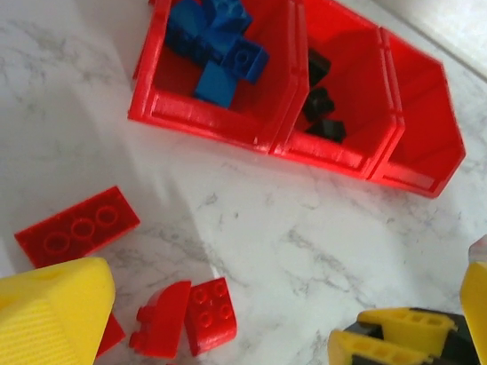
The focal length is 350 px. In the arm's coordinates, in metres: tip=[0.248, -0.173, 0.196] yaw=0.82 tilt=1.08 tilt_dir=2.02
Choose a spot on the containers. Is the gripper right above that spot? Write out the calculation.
Containers: pixel (213, 122)
Where the gripper would land: (135, 308)
Offset right in the image ≈ 0.028 m
Offset up in the image ≈ 0.143 m
Image right, in the arm's axes = (cos(yaw), sin(yaw)) = (cos(0.82), sin(0.82)) = (0.682, 0.731)
Image up, in the arm's axes = (-sin(yaw), cos(yaw)) = (-0.731, 0.682)
Move = offset right * image right + offset up * image up = 0.028 * (0.682, 0.731) + 0.143 * (-0.731, 0.682) = (-0.085, 0.118) m
Target = tip + move = (0.248, -0.173) + (-0.085, 0.118) = (0.163, -0.055) m
Distance to move = sqrt((-0.085)^2 + 0.118^2) = 0.145 m
Lined up (within 0.02 m)? 0.145 >= 0.02, so no
